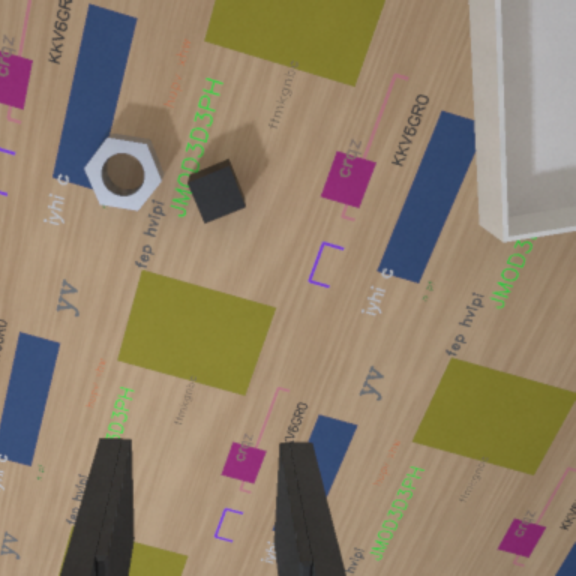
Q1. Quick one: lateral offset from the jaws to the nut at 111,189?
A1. 0.057 m left

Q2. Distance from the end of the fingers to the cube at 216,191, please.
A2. about 0.280 m

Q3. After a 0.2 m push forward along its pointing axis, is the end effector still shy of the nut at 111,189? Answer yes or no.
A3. yes

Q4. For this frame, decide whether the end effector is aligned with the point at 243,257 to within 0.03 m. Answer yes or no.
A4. no

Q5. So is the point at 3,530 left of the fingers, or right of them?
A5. left

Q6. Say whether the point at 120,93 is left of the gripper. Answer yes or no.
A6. yes

